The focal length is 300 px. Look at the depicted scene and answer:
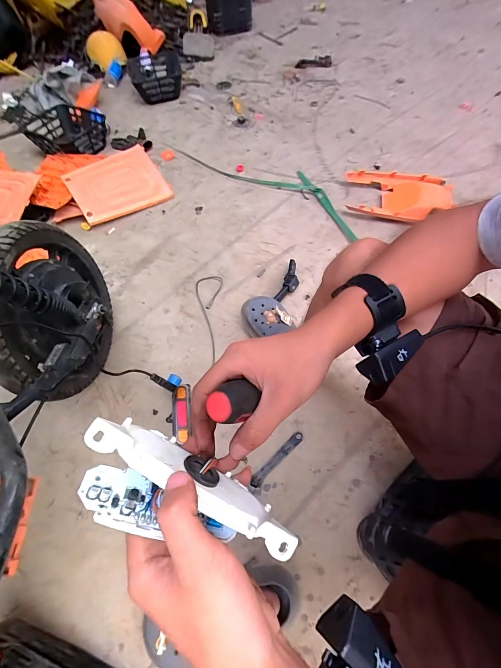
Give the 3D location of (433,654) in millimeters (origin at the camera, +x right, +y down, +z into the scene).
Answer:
(160, 279, 261)

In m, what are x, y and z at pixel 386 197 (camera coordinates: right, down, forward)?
(0.512, -0.512, 1.127)

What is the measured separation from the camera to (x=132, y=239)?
107.7cm

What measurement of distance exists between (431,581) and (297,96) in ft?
6.555

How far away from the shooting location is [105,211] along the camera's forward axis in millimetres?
1104

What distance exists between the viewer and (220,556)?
163 millimetres

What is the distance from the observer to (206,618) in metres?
0.152

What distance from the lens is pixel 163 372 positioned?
0.808 m

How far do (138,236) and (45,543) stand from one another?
915 millimetres

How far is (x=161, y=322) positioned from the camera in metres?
0.883

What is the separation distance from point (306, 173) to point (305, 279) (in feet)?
1.906

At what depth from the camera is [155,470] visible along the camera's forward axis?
0.641 feet

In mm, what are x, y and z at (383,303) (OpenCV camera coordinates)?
(119, -27, 268)

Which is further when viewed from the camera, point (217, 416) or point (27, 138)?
point (27, 138)

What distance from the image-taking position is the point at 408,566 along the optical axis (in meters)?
0.400

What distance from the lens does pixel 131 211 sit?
1140 mm

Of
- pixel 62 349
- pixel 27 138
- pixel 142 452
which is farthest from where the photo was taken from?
pixel 27 138

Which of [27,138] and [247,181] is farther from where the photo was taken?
[27,138]

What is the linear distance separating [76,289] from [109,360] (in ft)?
0.802

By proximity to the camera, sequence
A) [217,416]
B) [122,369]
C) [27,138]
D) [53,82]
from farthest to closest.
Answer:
[53,82] → [27,138] → [122,369] → [217,416]

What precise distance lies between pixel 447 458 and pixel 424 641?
0.643ft

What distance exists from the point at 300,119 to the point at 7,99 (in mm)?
1576
